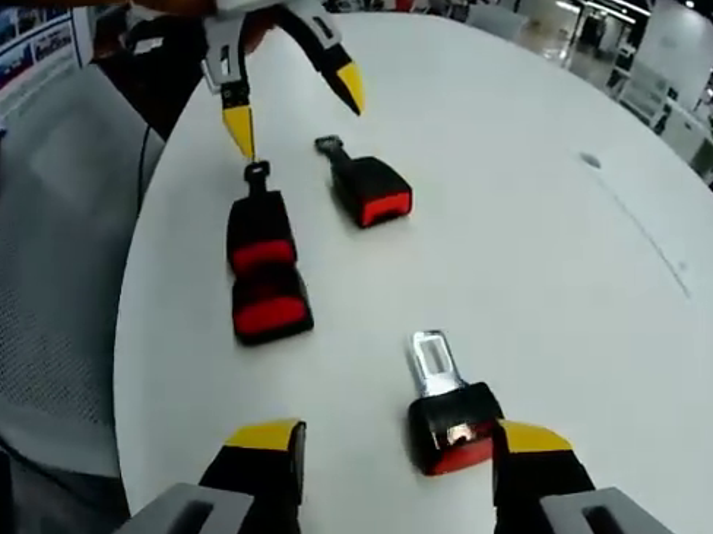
Input: Compare the depth of the surface at [488, 429] and the surface at [422, 19]. Which is farther?
Output: surface at [422, 19]
Input: Compare the depth of the surface at [479, 377] and the surface at [254, 38]. Which is farther?
Output: surface at [254, 38]
Input: Compare the depth of the surface at [374, 56] and the surface at [427, 142]. Which is farther?
Output: surface at [374, 56]
Input: Between the surface at [254, 38] and the surface at [427, 142], what's the distance? Answer in m.
Output: 0.233
Input: Depth estimate for the surface at [367, 463], please. Answer in m.
Output: 0.154
Input: Measure how far the surface at [488, 429] and the surface at [367, 463] are from each other. Answer in m.
Output: 0.072
